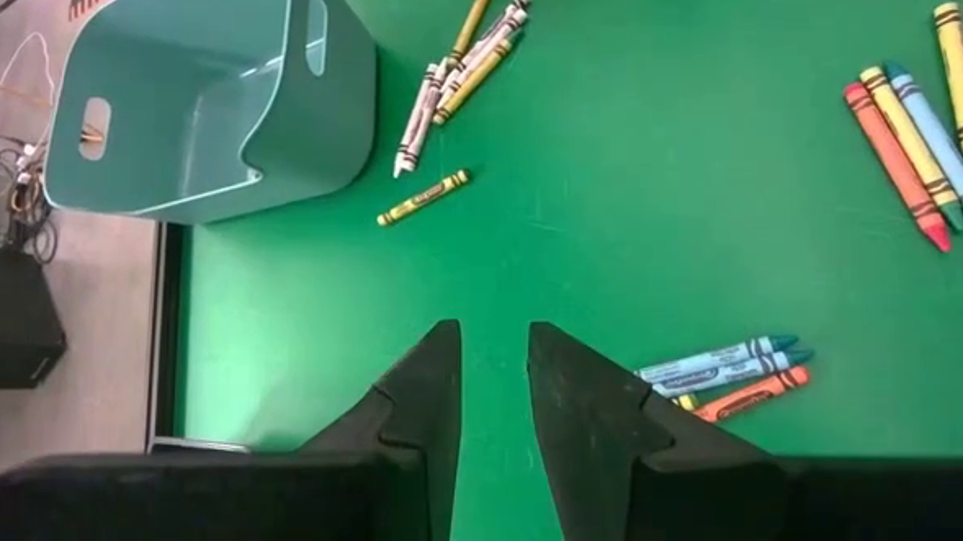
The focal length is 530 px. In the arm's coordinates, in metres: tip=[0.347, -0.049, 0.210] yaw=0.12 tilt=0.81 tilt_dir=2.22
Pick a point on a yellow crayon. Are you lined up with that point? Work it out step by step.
Yellow crayon: pixel (455, 180)
Going straight down, the gripper lands at: (652, 396)
Gap right in the image ≈ -0.113 m
Gap up in the image ≈ 0.151 m
Image right, in the arm's axes = (cos(yaw), sin(yaw)) = (cos(0.12), sin(0.12)) = (0.993, 0.120)
Image up, in the arm's axes = (-sin(yaw), cos(yaw)) = (-0.120, 0.993)
Move = gap right × image right + gap up × image up = -0.113 × (0.993, 0.120) + 0.151 × (-0.120, 0.993) = (-0.130, 0.136) m
Goal = tip + move = (0.347, -0.049) + (-0.130, 0.136) = (0.217, 0.087) m
Length of the move = √((-0.130)² + 0.136²) = 0.188 m
Lined up (within 0.02 m)? 0.188 ≥ 0.02, so no
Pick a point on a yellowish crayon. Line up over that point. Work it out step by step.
Yellowish crayon: pixel (936, 182)
Going straight down, the gripper lands at: (652, 396)
Gap right in the image ≈ 0.139 m
Gap up in the image ≈ 0.090 m
Image right, in the arm's axes = (cos(yaw), sin(yaw)) = (cos(0.12), sin(0.12)) = (0.993, 0.120)
Image up, in the arm's axes = (-sin(yaw), cos(yaw)) = (-0.120, 0.993)
Move = gap right × image right + gap up × image up = 0.139 × (0.993, 0.120) + 0.090 × (-0.120, 0.993) = (0.127, 0.106) m
Goal = tip + move = (0.347, -0.049) + (0.127, 0.106) = (0.474, 0.057) m
Length of the move = √(0.127² + 0.106²) = 0.165 m
Already lined up (within 0.02 m)? 0.165 ≥ 0.02, so no
